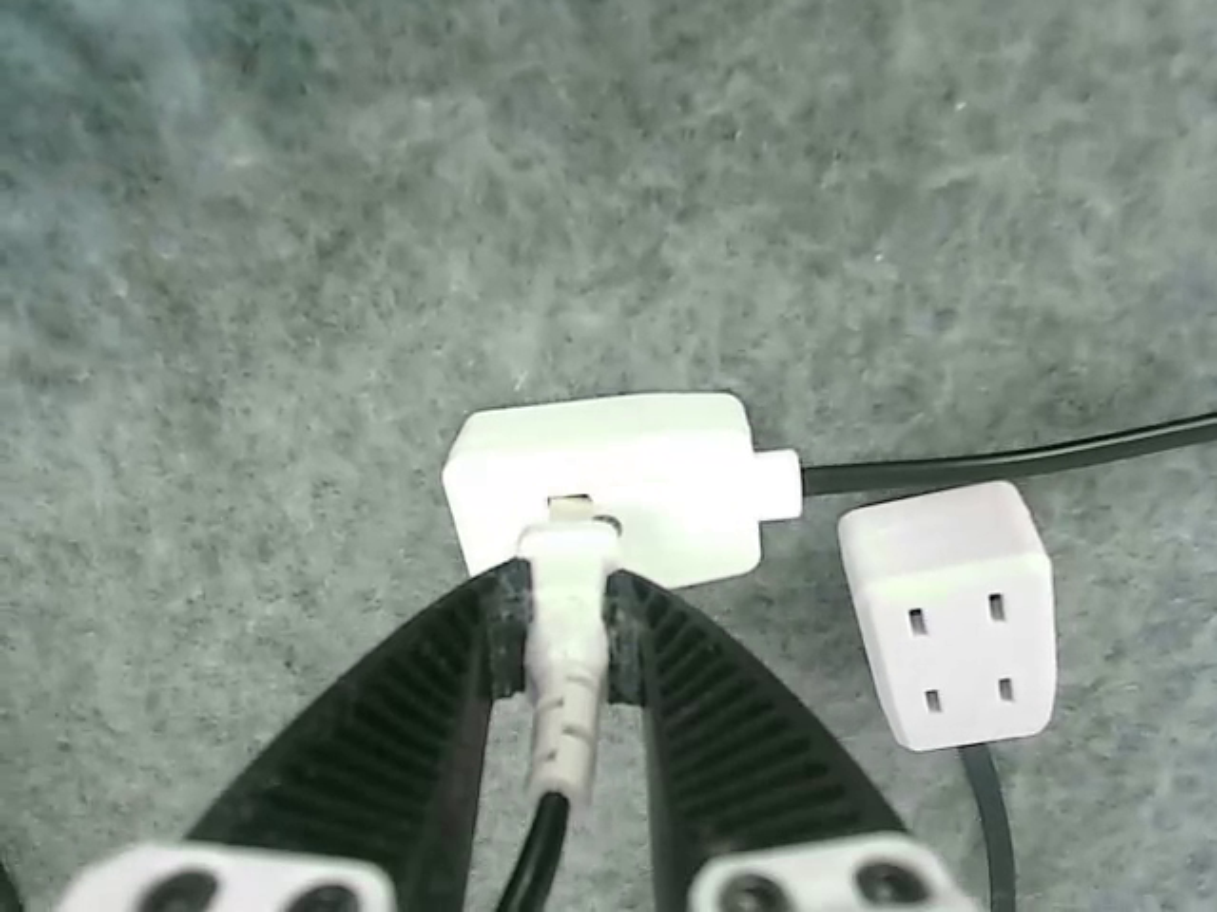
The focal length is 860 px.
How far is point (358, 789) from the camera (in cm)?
8.7
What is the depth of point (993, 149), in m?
0.125
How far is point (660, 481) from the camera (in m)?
0.134
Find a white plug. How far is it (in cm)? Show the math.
Position in the image: (947, 569)
Opposite edges: (863, 638), (1051, 600)
Size in pixels = sqrt((1051 - 863)^2 + (638 - 600)^2) = 192 px
True size ≈ 2.9 cm
Depth = focal length * true size / size in pixels = 860 * 2.9 / 192 = 13.0 cm
